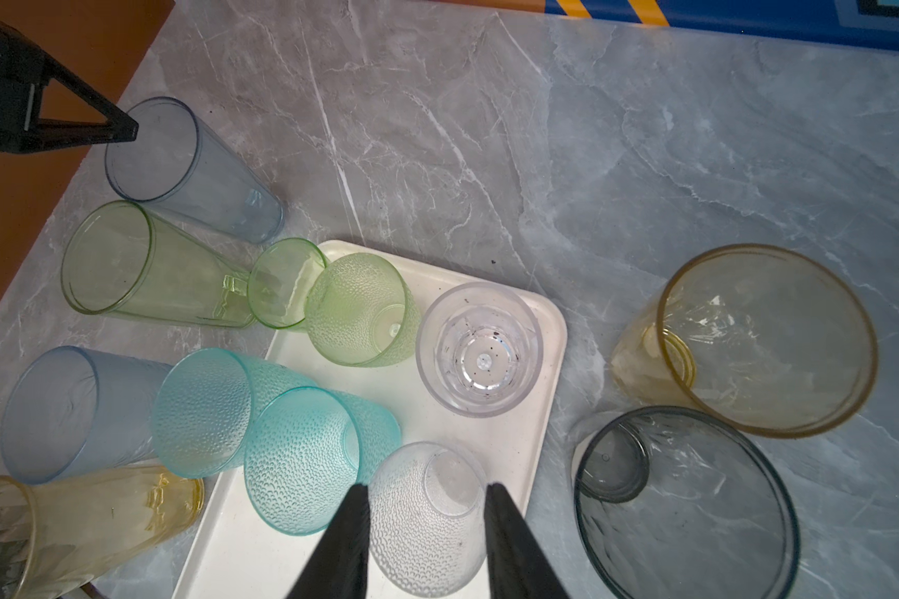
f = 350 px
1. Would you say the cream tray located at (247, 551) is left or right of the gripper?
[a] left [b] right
a
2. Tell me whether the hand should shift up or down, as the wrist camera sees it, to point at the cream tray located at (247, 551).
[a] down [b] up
a
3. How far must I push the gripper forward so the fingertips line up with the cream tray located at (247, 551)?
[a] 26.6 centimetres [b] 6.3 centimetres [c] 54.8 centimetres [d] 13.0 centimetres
d
